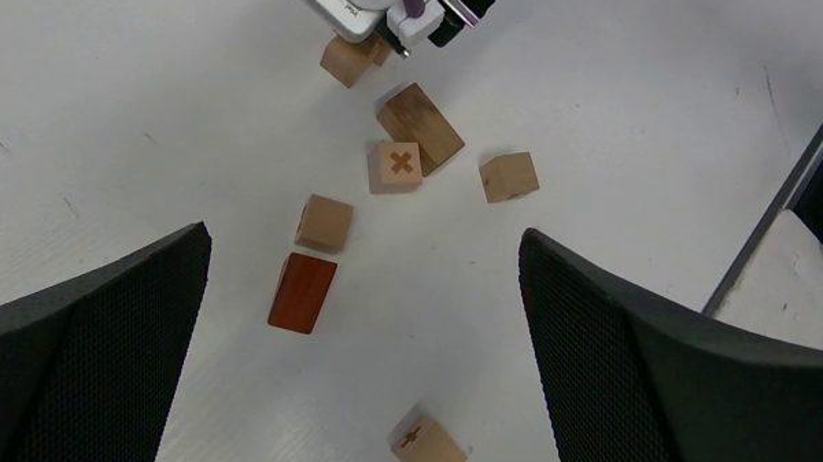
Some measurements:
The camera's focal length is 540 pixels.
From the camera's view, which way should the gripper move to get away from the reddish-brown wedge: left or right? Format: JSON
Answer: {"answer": "right"}
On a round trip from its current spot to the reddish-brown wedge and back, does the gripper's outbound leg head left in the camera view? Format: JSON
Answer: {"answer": "yes"}
